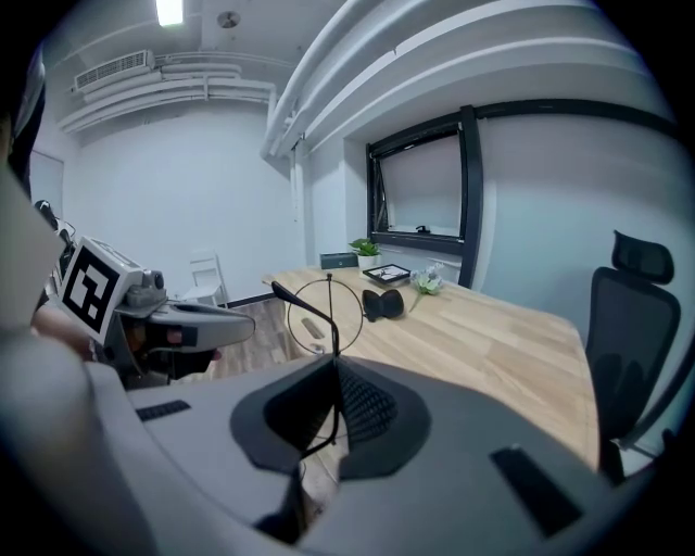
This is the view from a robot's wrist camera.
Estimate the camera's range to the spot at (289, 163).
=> 1.93 metres
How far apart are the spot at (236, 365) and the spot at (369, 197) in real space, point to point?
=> 1.91 metres
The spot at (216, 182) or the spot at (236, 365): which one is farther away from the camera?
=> The spot at (216, 182)
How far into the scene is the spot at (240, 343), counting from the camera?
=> 1.39 metres
